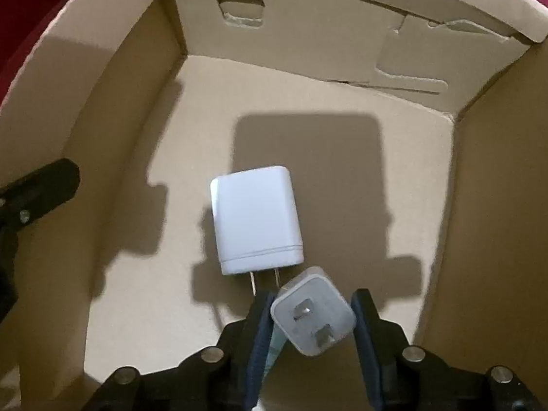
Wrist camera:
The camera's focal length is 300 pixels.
1. Is a gripper opening of 20 millimeters wide enough to fit around the small white adapter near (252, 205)? Answer yes or no.
No.
2. As the image shows it, is the cardboard box near (420, 99) left or right of the small white adapter?
right
3. On the screen, to get to the small white adapter, which vertical direction does the cardboard box near (420, 99) need to take?
down
